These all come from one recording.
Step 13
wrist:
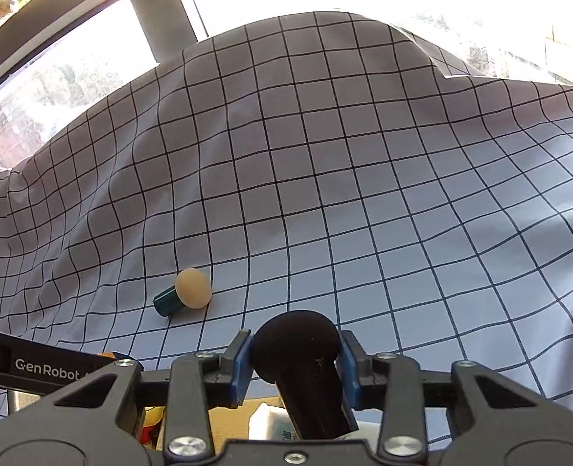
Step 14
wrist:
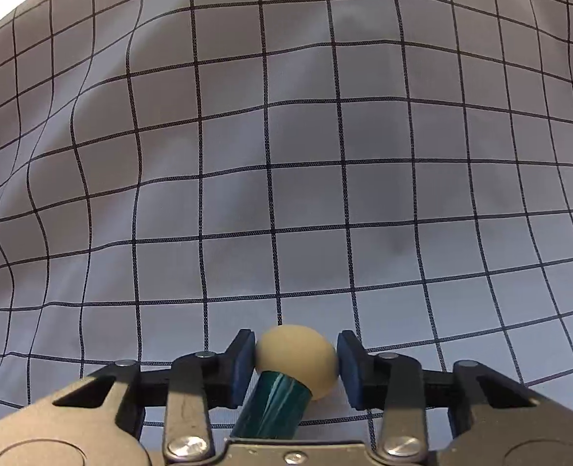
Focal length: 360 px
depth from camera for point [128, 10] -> 203 mm
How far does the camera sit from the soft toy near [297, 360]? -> 117 mm
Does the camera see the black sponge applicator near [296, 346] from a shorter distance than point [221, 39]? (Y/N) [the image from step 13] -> Y
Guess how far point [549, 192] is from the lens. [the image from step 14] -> 204 mm
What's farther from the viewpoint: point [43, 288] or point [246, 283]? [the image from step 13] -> Point [43, 288]
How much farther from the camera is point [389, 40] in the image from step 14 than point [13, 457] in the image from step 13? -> 154 mm
